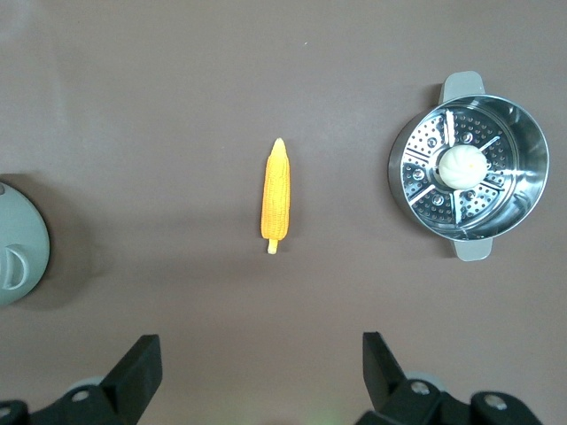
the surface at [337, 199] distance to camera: 24.7 in
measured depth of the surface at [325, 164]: 24.4 in
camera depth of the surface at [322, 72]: 23.5 in
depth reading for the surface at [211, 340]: 26.5 in
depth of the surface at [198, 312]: 26.3 in
